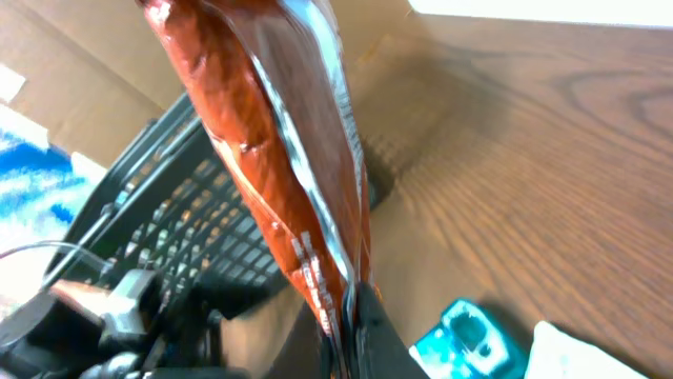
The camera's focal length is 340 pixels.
- What is the distance between the camera and the surface at (43,206)? Measure in cm. Round it.
- 77 cm.
- Determine the distance from the surface at (384,218) to the surface at (462,263). Measure in cm. Round it.
- 14 cm.
- Tell me whether the surface at (462,263) is closer to the camera than the surface at (284,75). Answer yes or no.
- No.
